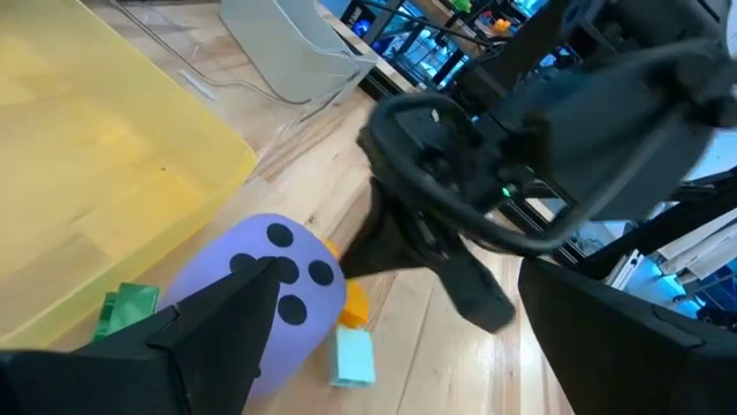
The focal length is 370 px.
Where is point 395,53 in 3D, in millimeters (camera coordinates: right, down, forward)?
(184, -1177, 2783)

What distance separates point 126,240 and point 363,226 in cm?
16.3

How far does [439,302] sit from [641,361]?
33.9cm

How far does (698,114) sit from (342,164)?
1.122 feet

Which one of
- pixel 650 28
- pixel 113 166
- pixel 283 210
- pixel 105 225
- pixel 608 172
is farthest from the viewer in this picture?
pixel 283 210

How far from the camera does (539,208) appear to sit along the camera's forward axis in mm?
723

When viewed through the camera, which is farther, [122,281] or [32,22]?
[32,22]

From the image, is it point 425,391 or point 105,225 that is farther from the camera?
point 425,391

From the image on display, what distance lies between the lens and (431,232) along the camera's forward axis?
244 mm

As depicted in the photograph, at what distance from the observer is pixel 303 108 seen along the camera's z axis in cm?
47.3

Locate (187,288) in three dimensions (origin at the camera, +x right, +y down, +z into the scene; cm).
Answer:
(-9.3, 3.9, 18.7)

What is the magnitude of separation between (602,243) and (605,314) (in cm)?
70.5

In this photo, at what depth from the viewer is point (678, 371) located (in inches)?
2.32

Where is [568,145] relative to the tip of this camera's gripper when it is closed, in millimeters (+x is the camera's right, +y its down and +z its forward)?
(69, -45, 39)

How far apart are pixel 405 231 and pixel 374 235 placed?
0.030 m

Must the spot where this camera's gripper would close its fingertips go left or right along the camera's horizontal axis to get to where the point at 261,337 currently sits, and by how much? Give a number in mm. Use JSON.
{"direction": "left", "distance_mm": 38}

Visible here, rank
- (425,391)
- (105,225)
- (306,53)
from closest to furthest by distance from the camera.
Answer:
1. (105,225)
2. (425,391)
3. (306,53)

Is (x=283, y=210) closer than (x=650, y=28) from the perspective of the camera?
No

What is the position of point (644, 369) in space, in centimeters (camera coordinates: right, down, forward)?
(4.8, 2.8, 6.5)

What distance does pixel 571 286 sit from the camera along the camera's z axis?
0.085m

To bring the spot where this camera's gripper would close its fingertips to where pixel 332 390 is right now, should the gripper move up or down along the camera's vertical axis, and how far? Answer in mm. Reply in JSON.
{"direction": "down", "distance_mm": 109}

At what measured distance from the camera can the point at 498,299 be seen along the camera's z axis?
21.4 cm

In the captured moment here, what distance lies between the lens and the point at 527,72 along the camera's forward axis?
1.635 ft

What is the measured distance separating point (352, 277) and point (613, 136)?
0.660 ft

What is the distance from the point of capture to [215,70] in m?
0.414

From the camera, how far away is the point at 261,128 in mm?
400

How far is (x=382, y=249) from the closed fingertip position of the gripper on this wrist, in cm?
16.3
